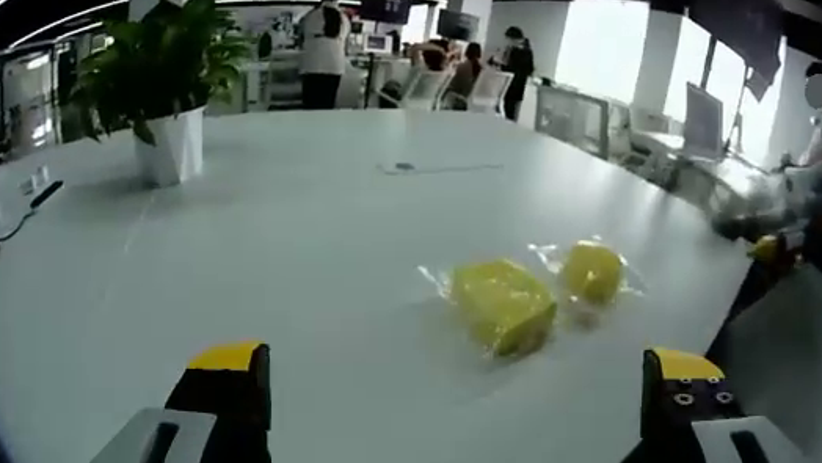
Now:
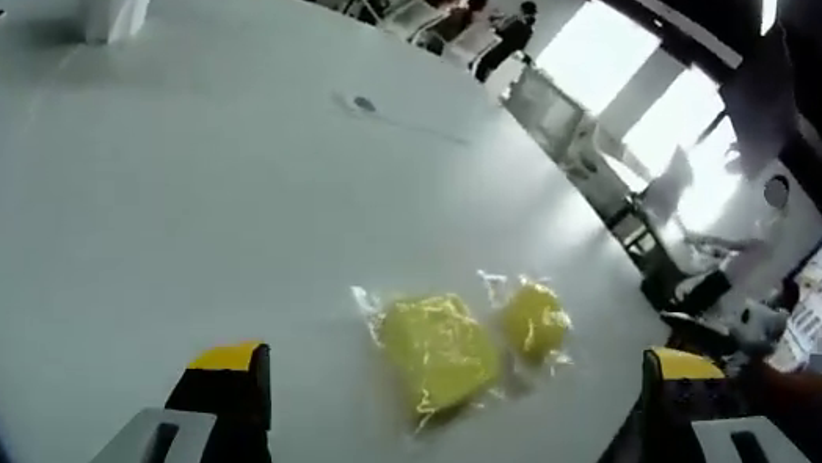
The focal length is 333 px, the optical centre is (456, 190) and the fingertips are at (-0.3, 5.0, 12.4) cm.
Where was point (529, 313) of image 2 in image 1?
[585, 265]
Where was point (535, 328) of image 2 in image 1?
[594, 274]
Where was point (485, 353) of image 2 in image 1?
[540, 288]
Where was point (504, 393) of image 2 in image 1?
[577, 329]
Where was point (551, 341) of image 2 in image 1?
[610, 280]
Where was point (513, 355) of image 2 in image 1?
[578, 300]
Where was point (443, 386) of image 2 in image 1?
[506, 313]
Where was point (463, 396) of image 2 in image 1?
[526, 318]
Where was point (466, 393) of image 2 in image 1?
[529, 316]
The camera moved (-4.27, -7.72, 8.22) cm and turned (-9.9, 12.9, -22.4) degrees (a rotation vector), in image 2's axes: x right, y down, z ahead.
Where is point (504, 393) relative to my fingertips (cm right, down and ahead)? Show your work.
In image 1: (577, 329)
Lens distortion: too large to triangulate
Depth by eye ≈ 27.2 cm
Right of the camera ≈ 4.5 cm
Down from the camera ≈ 19.2 cm
Offset = (right, down, depth) - fingertips = (4.5, 19.2, 27.2) - (-0.3, 5.0, 12.4) = (4.8, 14.2, 14.8) cm
Between the fingers? no
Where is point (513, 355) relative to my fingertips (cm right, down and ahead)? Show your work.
In image 1: (578, 300)
Lens distortion: large, but it mostly cancels out here
With the camera's turn undone = (578, 300) rotated by (9.9, -12.9, 22.4) degrees = (461, 258)
Shift in y = 258 - 355 = -97 px
Pixels from centre = 258 - 190 = 68 px
Depth = (focal length * move down - pixels from centre * move ahead) / shift = (333 * (-7.72) - 68 * 8.22) / (-97) = (-2570.76 - 558.96) / (-97) = -3129.72 / (-97) = 32.3 cm
Right of the camera ≈ 6.1 cm
Down from the camera ≈ 17.7 cm
Offset = (right, down, depth) - fingertips = (6.1, 17.7, 32.3) - (-0.3, 5.0, 12.4) = (6.4, 12.7, 19.9) cm
Between the fingers? no
